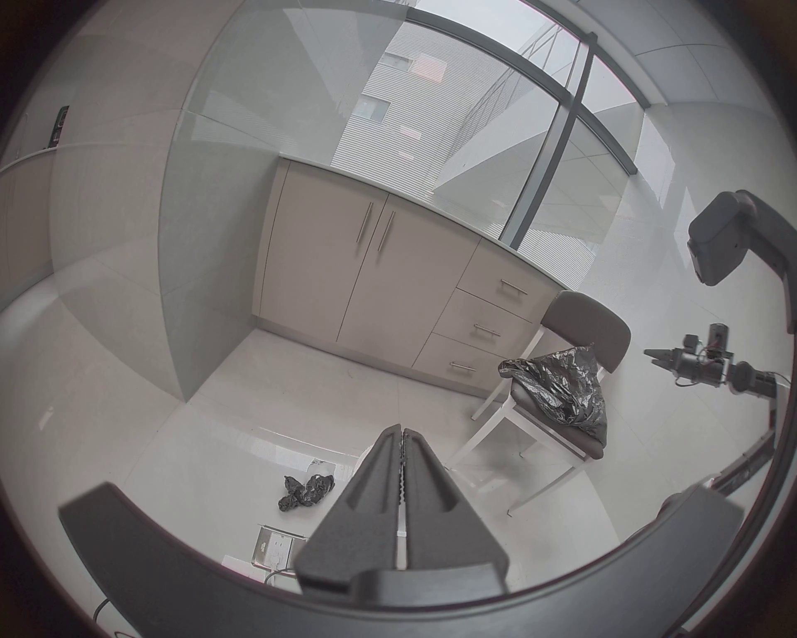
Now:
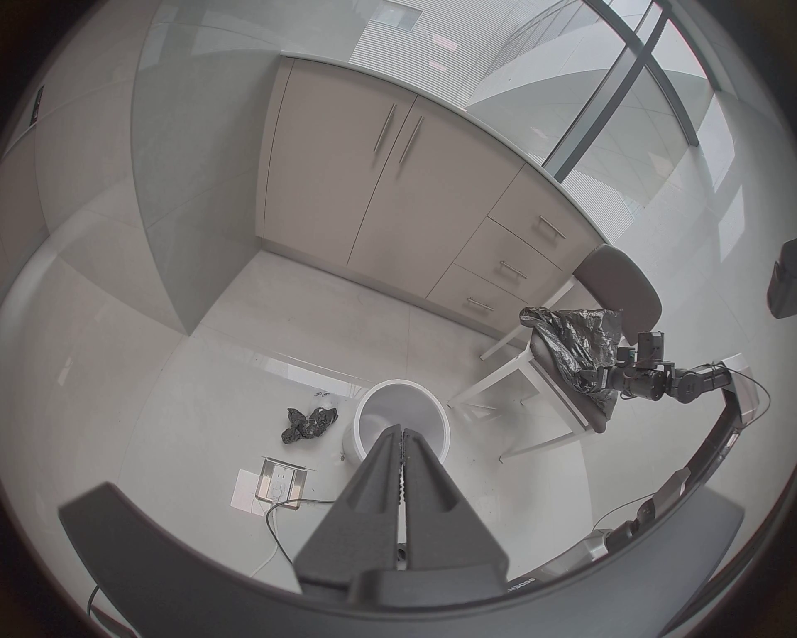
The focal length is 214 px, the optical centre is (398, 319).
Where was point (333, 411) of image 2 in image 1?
[329, 478]
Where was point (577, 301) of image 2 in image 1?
[549, 347]
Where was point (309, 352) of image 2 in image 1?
[303, 423]
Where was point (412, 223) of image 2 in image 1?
[393, 301]
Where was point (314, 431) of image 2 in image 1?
[311, 497]
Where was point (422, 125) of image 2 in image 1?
[394, 218]
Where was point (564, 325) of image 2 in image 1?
[540, 369]
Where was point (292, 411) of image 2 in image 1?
[288, 479]
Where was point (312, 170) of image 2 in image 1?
[305, 258]
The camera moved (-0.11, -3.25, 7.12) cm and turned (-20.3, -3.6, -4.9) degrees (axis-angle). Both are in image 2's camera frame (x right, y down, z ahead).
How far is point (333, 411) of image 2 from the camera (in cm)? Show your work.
Match in image 1: (329, 478)
Lens distortion: too large to triangulate
Estimated depth: about 55.6 cm
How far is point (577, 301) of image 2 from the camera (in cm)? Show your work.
Match in image 1: (549, 347)
Lens distortion: too large to triangulate
Estimated depth: about 89.6 cm
